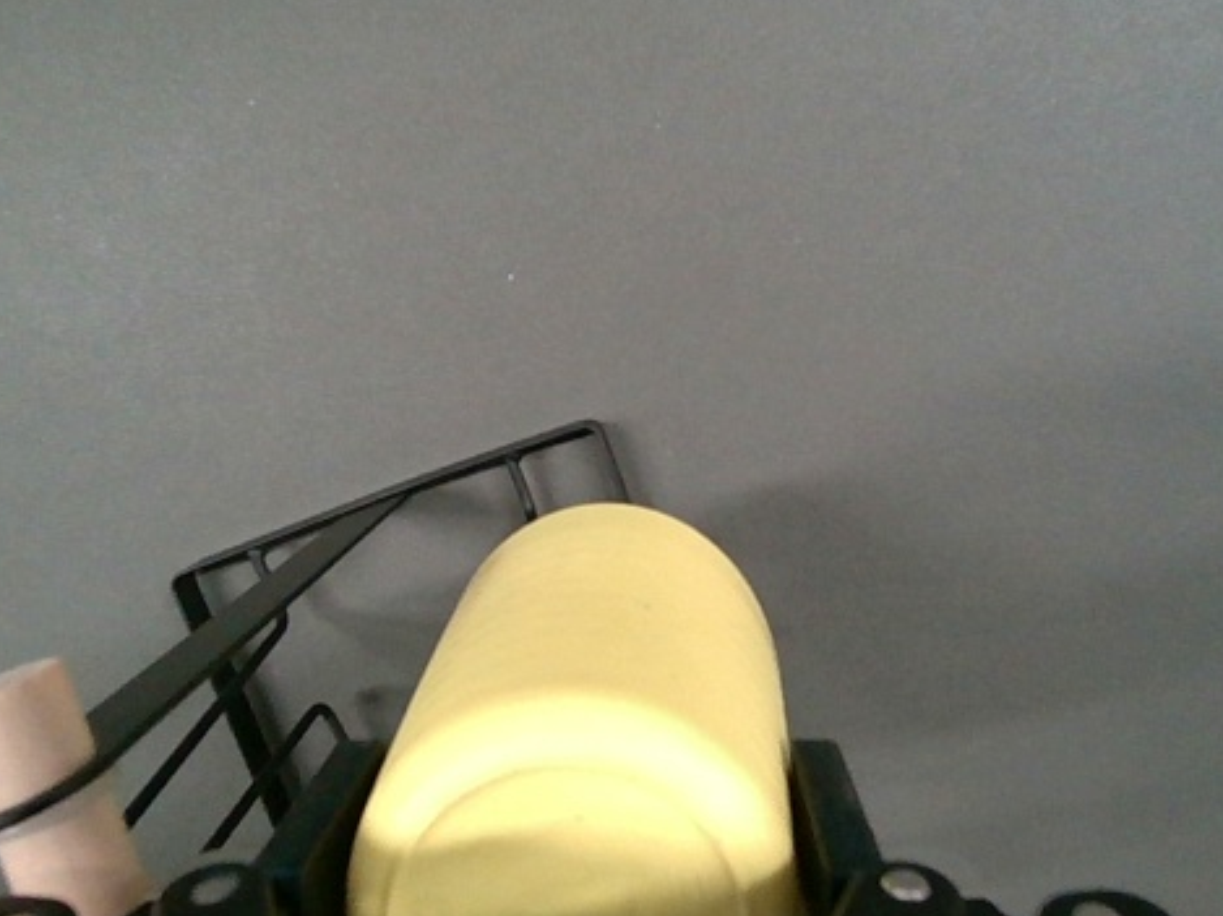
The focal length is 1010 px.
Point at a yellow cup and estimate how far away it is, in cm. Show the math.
Position in the image: (569, 878)
Edges: (376, 785), (786, 785)
Apparent span = 786 - 376 = 410 px
Physical span ~ 5.4 cm
Depth = focal length * physical span / apparent span = 1010 * 5.4 / 410 = 13.3 cm
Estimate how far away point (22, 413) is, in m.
0.29
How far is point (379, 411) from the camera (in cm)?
29.1
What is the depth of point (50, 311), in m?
0.29
